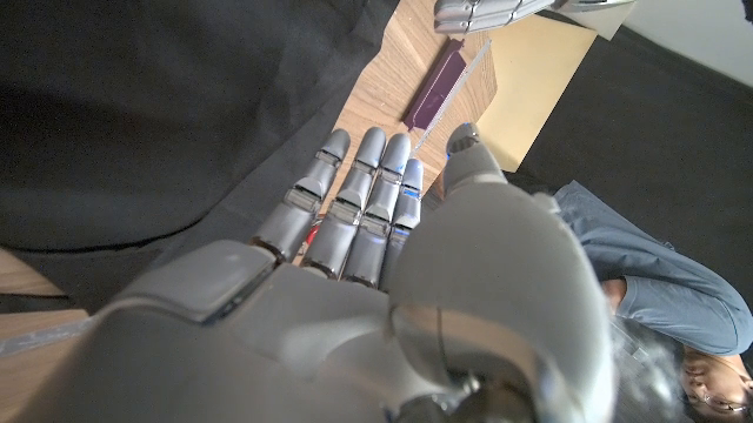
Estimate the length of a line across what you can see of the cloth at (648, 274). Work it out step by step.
Real size ~ 26.6 cm
Opposite edges: (621, 316), (669, 244)
Apparent size = sqrt((669 - 621)**2 + (316 - 244)**2) = 87 px
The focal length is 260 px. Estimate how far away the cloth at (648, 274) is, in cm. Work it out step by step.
Distance = focal length * real size / apparent size = 260 * 26.6 / 87 = 79.5 cm
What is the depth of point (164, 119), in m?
0.17
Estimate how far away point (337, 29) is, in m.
0.22
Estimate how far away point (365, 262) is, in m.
0.10
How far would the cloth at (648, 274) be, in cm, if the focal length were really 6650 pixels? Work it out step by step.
Distance = focal length * real size / apparent size = 6650 * 26.6 / 87 = 2033.2 cm
